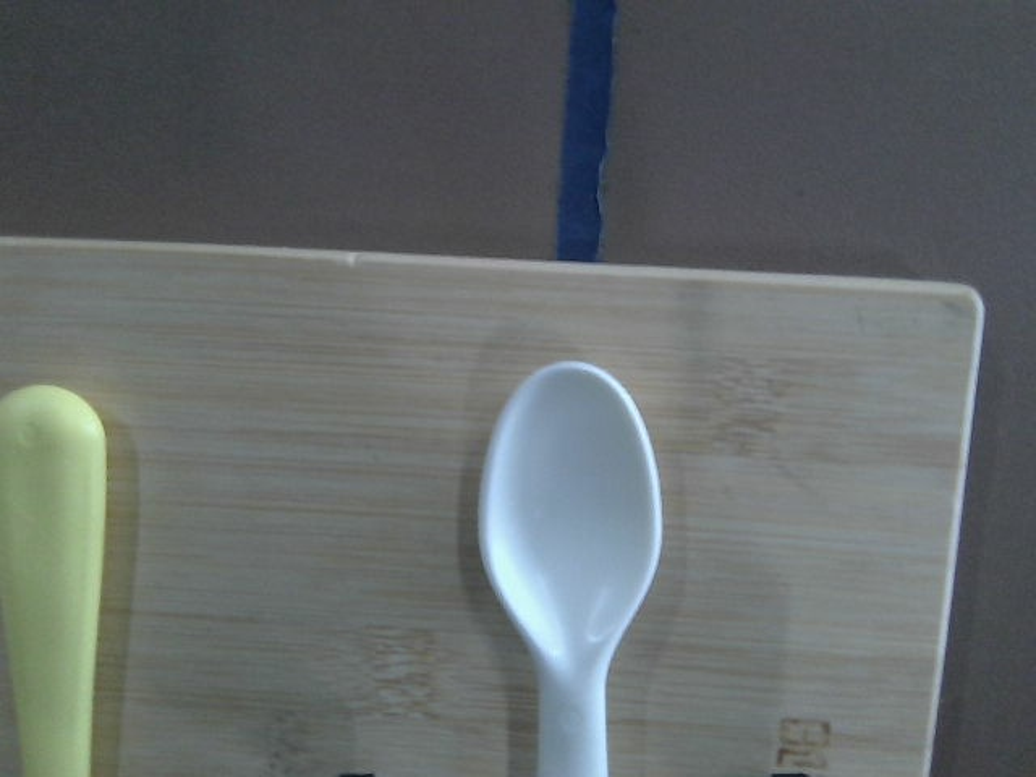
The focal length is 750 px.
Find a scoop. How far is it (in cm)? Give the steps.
Position in the image: (570, 510)
Edges: (486, 569), (654, 569)
Apparent size = 654 - 486 = 168 px
Real size ~ 3.1 cm
Depth = focal length * real size / apparent size = 750 * 3.1 / 168 = 13.8 cm
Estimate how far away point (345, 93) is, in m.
0.156
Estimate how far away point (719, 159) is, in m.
0.154
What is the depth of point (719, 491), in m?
0.144
